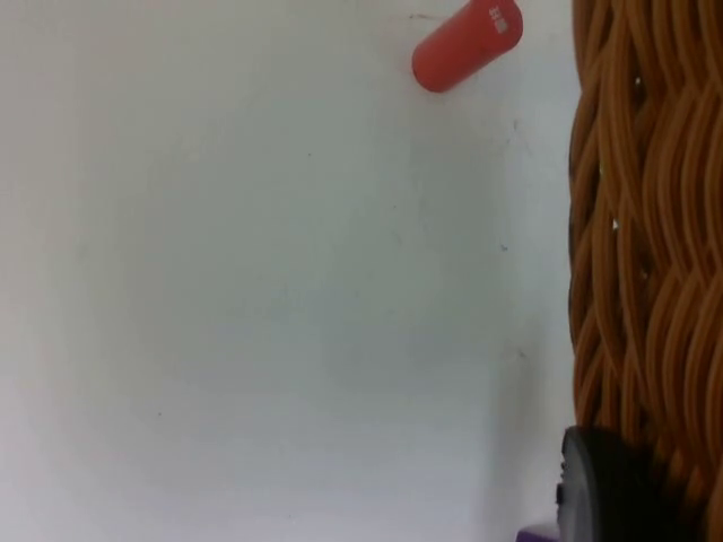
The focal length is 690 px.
Quick one: depth of the red cylinder at pixel (468, 44)? Roughly is fine.
roughly 343 mm
Between point (558, 446) and point (89, 504), what's closest to the camera?
point (89, 504)
At what distance from the camera does point (229, 182) appear? Roughly is fine.
roughly 332 mm
distance from camera to point (208, 146)? Roughly is fine.
roughly 330 mm
What's the distance from my viewpoint to point (125, 81)? Roughly is fine.
roughly 318 mm
